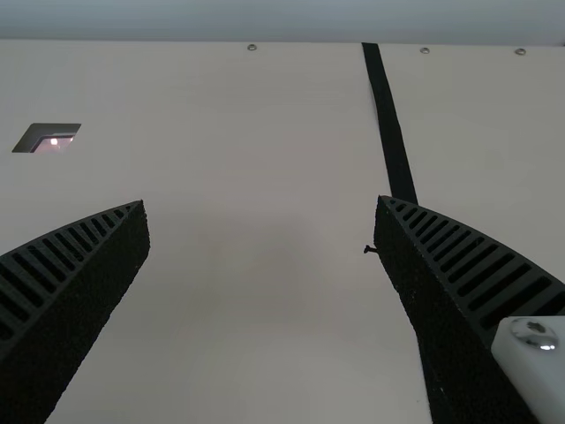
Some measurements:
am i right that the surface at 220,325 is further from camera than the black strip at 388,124 no
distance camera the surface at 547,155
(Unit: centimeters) roughly 37.5cm
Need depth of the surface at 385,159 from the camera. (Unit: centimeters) roughly 37.3cm
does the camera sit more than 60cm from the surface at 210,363 no
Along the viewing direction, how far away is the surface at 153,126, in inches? roughly 16.2in
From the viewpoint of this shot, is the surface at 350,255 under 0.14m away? no
